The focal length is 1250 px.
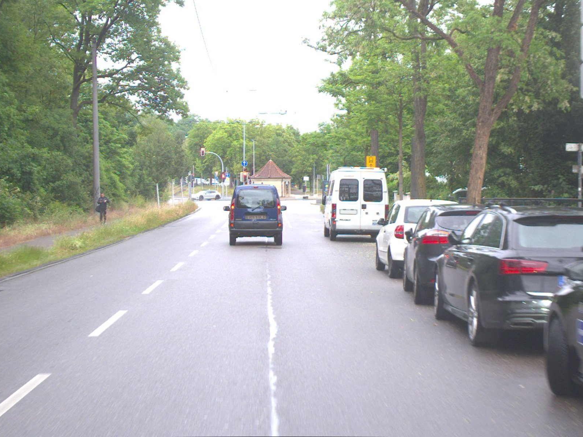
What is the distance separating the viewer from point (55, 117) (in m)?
73.7

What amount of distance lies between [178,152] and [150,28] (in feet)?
34.4

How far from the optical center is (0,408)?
891cm

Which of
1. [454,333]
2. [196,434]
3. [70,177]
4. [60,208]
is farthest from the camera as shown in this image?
[70,177]

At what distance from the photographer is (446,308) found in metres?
15.6

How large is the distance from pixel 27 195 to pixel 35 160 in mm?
3075

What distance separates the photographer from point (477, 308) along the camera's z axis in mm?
12893

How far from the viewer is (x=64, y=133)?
249 ft

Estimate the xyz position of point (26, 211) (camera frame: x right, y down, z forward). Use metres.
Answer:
(-11.52, -0.29, 54.04)

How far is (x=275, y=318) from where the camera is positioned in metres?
15.6

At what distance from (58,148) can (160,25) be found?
1639 cm

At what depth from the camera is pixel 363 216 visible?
138ft

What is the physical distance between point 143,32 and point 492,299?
6400 centimetres

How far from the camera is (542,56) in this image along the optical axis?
32487 millimetres

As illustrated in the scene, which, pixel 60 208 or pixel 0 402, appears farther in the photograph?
pixel 60 208

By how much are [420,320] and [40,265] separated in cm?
1457

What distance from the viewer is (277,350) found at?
479 inches

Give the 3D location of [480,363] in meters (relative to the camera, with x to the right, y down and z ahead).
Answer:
(1.72, 1.31, 11.39)

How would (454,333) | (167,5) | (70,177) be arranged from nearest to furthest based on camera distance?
(454,333) < (70,177) < (167,5)

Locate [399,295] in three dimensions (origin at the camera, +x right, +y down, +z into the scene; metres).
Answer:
(1.69, 1.19, 19.61)

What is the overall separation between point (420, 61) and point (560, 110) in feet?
19.4

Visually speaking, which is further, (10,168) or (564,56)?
(10,168)

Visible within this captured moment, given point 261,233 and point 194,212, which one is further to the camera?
point 194,212
